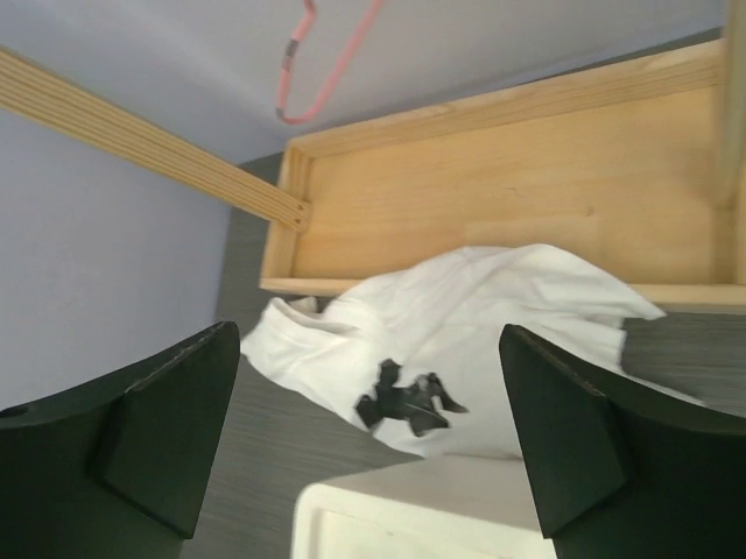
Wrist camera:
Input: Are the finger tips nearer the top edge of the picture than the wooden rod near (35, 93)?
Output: No
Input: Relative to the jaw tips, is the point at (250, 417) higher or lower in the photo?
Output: Lower
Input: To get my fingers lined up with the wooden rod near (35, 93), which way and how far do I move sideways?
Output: Left by 0.302 meters
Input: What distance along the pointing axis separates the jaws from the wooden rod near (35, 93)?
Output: About 0.303 meters
